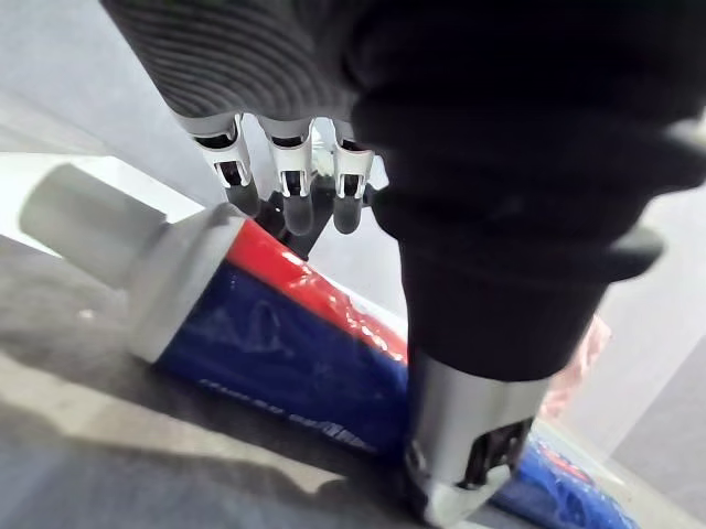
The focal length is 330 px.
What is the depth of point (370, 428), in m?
0.085
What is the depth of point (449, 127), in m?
0.048
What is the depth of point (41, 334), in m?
0.068
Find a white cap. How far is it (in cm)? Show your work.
Location: (94, 225)
Endpoints: (36, 187), (141, 253)
Size in the image = √((141 − 36)² + (253 − 187)²) = 124 px
Real size ≈ 2.9 cm
Distance = focal length × real size / size in the image = 330 × 2.9 / 124 = 7.7 cm
